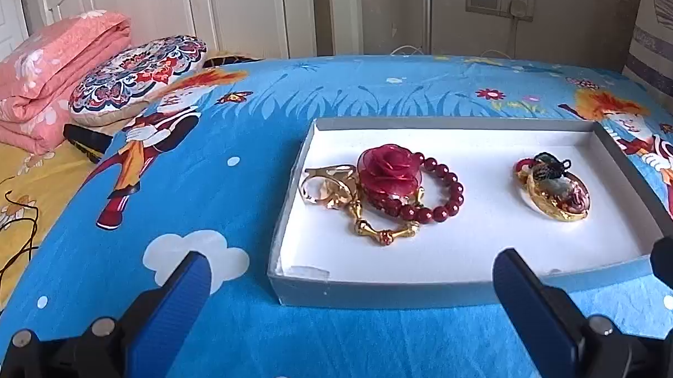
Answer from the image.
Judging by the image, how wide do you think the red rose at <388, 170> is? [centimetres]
around 4.6 cm

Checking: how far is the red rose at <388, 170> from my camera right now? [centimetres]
around 24.2 cm

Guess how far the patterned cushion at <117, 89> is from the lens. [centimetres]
around 58.2 cm

